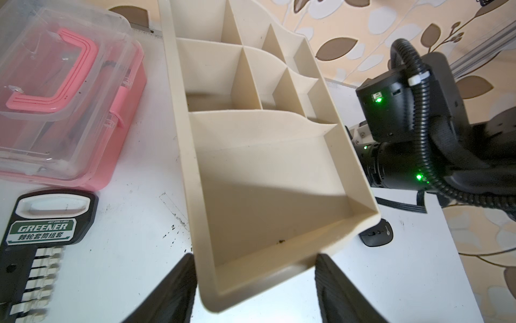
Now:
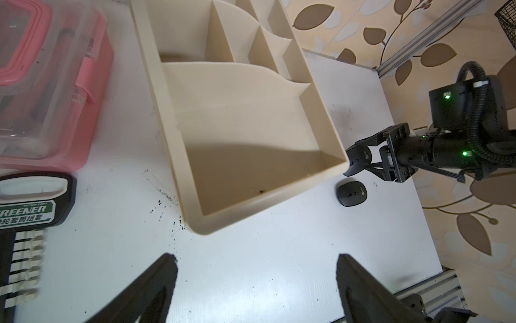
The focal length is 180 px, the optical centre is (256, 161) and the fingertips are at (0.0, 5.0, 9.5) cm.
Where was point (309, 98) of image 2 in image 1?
[335, 140]
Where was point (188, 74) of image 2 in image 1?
[213, 120]
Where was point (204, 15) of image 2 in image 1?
[233, 60]
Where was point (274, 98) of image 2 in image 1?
[299, 137]
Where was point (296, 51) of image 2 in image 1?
[322, 89]
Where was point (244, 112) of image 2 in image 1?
[267, 151]
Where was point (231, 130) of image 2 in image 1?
[251, 171]
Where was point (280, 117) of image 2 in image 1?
[304, 157]
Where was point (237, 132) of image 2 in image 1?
[258, 173]
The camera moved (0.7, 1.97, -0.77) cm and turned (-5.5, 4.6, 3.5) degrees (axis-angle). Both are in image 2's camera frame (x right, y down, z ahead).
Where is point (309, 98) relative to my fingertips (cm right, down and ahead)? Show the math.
Match in image 1: (335, 140)
Lens distortion: small, but non-square pixels can throw off triangulation
Estimated depth ≈ 20.1 cm
Right of the camera ≈ 5.8 cm
Down from the camera ≈ -6.5 cm
Offset = (right, down, depth) - fingertips = (5.8, -6.5, 20.1) - (0.0, 5.0, 9.5) = (5.8, -11.5, 10.6) cm
If I closed now, would that point be between the fingertips? no
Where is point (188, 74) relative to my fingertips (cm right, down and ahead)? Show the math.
Match in image 1: (213, 120)
Lens distortion: small, but non-square pixels can throw off triangulation
Estimated depth ≈ 13.2 cm
Right of the camera ≈ -5.0 cm
Down from the camera ≈ -6.0 cm
Offset = (right, down, depth) - fingertips = (-5.0, -6.0, 13.2) - (0.0, 5.0, 9.5) = (-5.0, -11.0, 3.7) cm
If I closed now, would that point be between the fingertips? no
